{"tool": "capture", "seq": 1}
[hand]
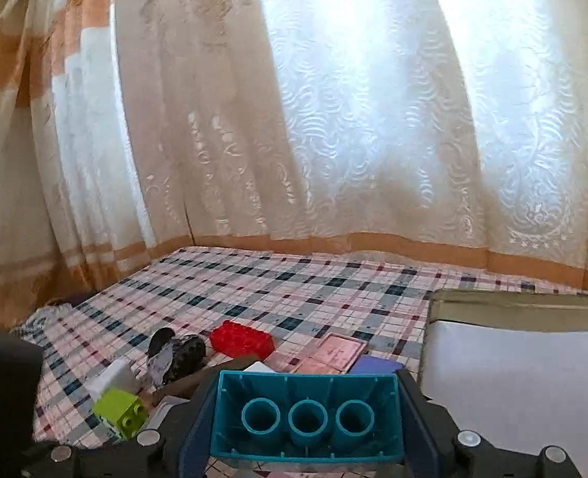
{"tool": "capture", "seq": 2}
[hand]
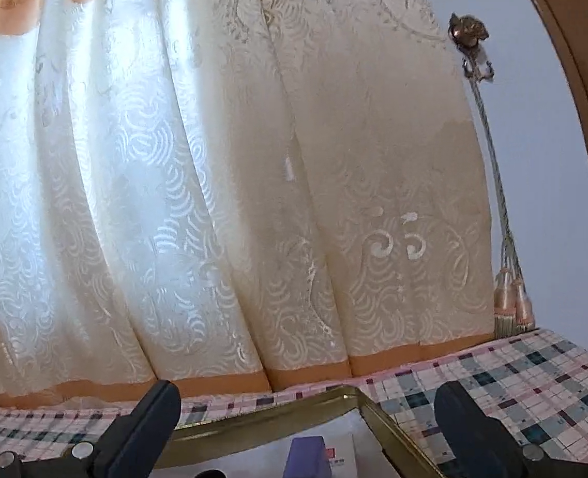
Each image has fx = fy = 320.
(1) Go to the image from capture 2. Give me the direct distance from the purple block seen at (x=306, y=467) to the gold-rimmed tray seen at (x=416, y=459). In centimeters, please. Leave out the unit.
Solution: 7.7
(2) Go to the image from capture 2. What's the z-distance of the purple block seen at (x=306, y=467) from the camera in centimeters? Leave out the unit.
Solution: 14.0
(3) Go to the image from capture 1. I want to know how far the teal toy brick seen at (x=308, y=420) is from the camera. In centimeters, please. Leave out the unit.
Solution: 9.2
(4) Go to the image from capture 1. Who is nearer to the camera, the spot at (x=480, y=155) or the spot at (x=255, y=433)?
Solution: spot at (x=255, y=433)
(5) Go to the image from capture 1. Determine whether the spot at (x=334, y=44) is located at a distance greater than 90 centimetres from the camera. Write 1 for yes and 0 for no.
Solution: 0
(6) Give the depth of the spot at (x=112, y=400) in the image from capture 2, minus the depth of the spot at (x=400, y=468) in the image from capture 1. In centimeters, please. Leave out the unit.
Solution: 21.1
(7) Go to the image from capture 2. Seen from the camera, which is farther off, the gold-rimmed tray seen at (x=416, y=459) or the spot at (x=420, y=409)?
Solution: spot at (x=420, y=409)
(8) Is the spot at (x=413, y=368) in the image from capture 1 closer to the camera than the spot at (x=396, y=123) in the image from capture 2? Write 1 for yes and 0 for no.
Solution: 1
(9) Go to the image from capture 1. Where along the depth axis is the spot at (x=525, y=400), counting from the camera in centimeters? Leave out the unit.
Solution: 16.7
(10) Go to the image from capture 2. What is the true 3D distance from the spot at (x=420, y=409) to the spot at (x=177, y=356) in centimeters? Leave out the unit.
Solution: 29.1
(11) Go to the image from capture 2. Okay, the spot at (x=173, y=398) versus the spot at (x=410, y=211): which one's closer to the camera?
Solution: spot at (x=173, y=398)
